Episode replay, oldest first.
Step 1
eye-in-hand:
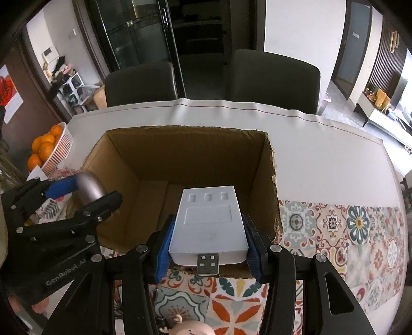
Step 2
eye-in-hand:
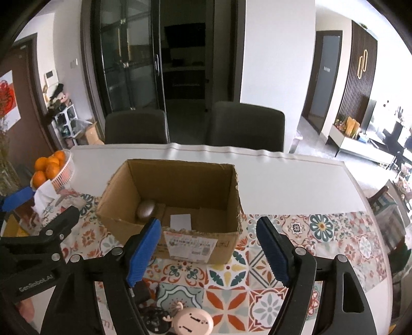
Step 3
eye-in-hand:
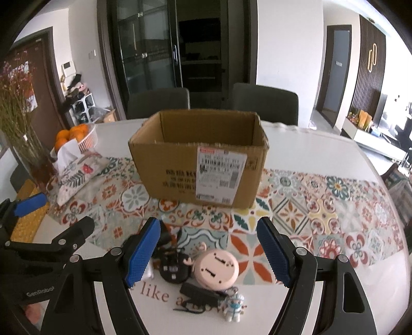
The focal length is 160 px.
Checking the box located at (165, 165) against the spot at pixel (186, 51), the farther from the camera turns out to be the spot at pixel (186, 51).
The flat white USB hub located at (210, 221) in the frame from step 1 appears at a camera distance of 105 mm.
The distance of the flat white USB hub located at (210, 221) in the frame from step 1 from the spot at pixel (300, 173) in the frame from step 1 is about 287 mm.
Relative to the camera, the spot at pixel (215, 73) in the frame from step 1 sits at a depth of 1922 mm.
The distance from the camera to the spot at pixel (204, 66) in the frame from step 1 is 2092 mm.
